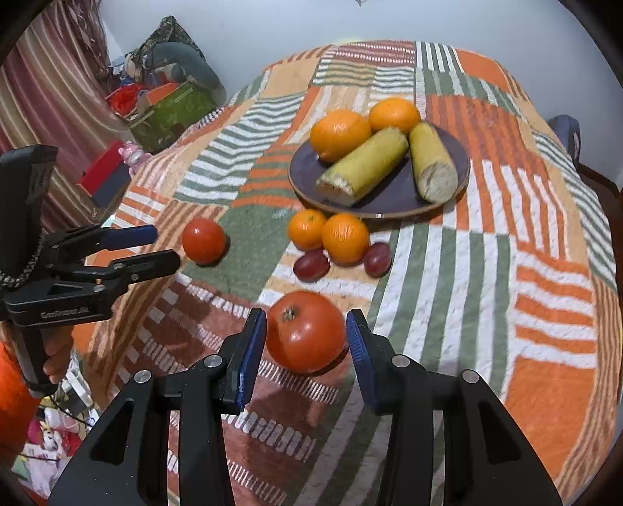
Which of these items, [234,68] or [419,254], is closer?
[419,254]

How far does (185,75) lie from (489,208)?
1680 millimetres

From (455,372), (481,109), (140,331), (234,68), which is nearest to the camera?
(455,372)

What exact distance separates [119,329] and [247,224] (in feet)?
0.637

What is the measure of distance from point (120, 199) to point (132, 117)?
0.777m

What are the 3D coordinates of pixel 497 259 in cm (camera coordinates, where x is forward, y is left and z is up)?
(13.7, -14.4, -0.1)

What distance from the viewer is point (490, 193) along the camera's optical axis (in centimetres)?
16.6

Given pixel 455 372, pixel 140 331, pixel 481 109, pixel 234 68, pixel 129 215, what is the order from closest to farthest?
pixel 455 372 < pixel 140 331 < pixel 481 109 < pixel 129 215 < pixel 234 68

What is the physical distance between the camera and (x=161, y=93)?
976 mm

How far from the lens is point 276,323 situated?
0.429 feet

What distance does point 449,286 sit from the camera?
0.470 ft

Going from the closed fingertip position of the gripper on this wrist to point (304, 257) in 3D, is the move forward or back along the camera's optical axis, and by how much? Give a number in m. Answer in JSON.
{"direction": "forward", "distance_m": 0.053}

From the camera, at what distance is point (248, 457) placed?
11.0 centimetres

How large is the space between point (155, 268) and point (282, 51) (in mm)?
1415

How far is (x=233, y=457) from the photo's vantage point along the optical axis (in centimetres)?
11.1

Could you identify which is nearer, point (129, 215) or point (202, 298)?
point (202, 298)

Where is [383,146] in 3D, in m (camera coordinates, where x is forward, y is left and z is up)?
(0.195, -0.072, 0.103)

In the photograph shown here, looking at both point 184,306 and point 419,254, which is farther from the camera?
point 184,306

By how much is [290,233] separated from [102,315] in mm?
153

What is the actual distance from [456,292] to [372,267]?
63 mm

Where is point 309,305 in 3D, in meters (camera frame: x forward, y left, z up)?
(0.132, -0.003, -0.026)

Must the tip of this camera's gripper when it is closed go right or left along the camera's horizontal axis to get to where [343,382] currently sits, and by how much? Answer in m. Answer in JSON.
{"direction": "right", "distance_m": 0.023}

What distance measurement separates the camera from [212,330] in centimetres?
18.0

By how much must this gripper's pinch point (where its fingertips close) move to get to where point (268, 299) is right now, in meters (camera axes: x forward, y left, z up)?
(0.053, 0.029, 0.005)

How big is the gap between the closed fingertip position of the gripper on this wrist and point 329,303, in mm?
18

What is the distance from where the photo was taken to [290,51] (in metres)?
0.956

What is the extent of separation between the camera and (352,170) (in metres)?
0.181
